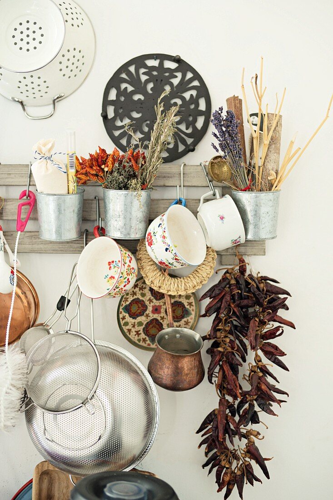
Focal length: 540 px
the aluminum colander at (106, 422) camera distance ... 37.9 in
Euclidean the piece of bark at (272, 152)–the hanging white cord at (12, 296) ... 21.7 in
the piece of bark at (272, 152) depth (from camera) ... 38.1 in
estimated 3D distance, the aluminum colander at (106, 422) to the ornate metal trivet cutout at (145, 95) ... 24.2 in
